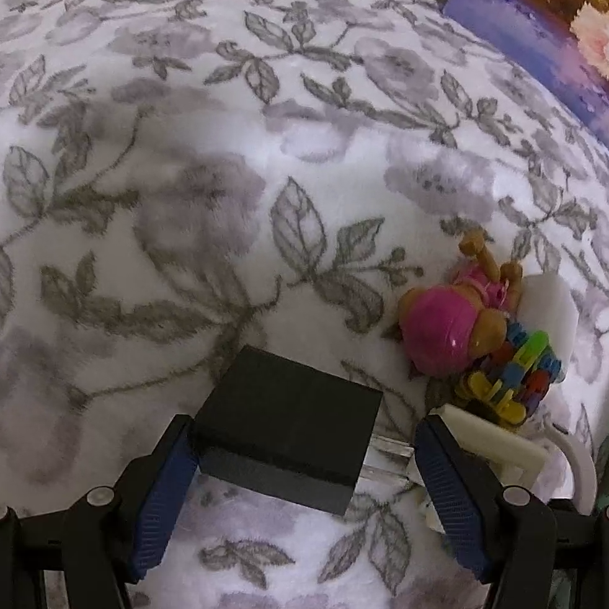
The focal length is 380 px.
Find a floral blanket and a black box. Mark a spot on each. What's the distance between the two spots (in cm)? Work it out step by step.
Floral blanket: pixel (173, 144), depth ≈ 16.4 cm
Black box: pixel (283, 429), depth ≈ 10.3 cm
Difference across the image ≈ 13.1 cm
Depth difference = 16.4 − 10.3 = 6.1 cm
Straight-line distance = √(difference across the image² + depth difference²) = √(13.1² + 6.1²) = 14.5 cm
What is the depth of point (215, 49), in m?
0.192
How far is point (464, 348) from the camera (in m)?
0.137
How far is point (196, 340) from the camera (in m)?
0.147
